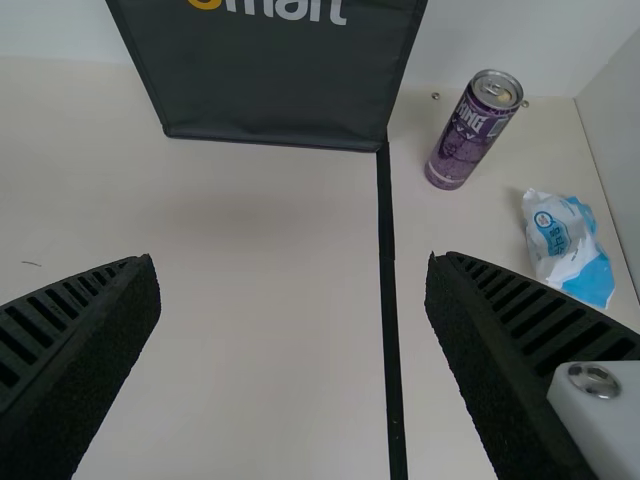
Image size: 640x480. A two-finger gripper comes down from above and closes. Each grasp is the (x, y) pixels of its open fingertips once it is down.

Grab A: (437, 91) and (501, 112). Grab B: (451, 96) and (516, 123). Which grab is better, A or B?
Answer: B

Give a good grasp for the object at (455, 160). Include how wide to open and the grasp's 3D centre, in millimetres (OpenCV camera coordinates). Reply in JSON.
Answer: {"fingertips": [[452, 93], [517, 127]], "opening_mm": 79, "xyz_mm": [179, -141, 427]}

